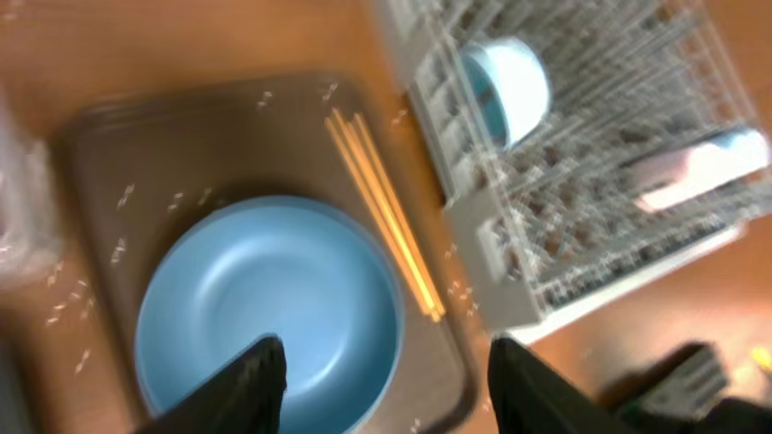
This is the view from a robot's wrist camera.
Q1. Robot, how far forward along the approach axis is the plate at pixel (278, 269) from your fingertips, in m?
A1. 0.244

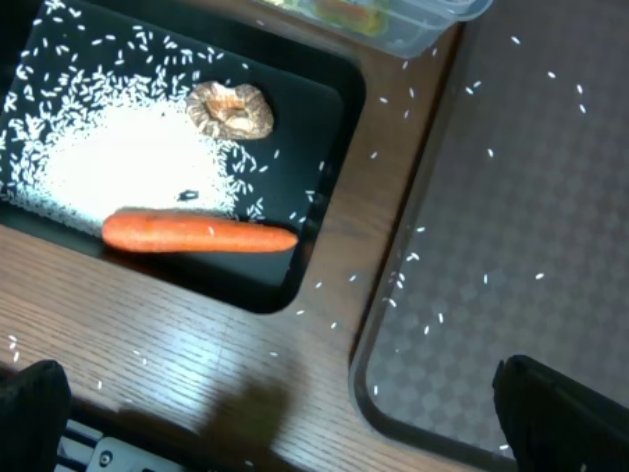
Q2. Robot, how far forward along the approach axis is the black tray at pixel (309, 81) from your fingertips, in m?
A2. 0.290

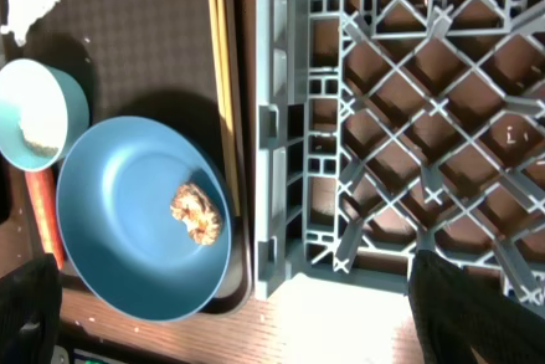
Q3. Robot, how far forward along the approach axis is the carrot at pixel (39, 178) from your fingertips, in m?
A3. 0.327

